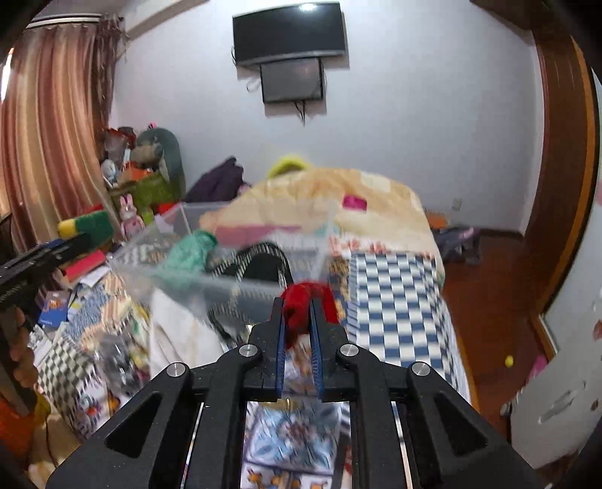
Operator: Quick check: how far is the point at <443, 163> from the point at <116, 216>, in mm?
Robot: 2544 millimetres
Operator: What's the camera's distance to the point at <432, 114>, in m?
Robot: 1.178 metres
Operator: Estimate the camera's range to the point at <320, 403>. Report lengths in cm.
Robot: 16.2 centimetres
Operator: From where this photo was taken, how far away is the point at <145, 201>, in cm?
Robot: 139.8 centimetres
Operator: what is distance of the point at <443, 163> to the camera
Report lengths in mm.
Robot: 1343 millimetres
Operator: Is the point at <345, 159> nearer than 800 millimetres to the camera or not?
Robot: no
